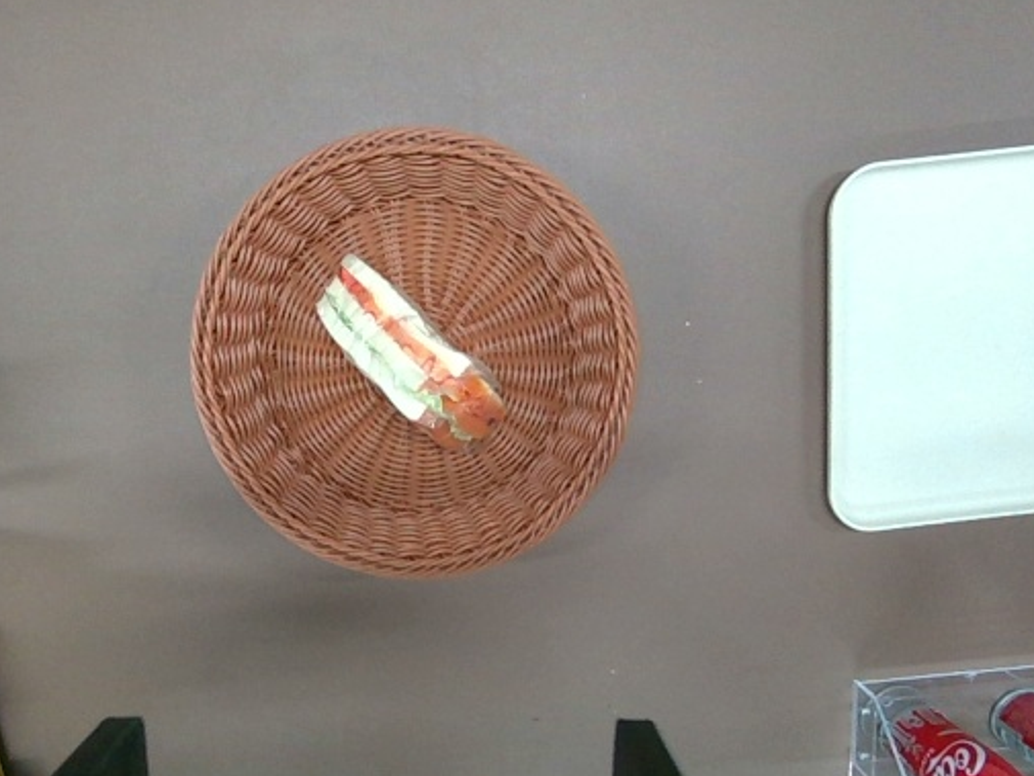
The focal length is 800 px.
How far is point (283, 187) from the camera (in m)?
0.495
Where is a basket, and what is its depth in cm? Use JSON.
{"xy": [496, 252], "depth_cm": 54.7}
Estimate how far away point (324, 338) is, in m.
0.561
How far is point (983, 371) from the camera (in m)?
0.580
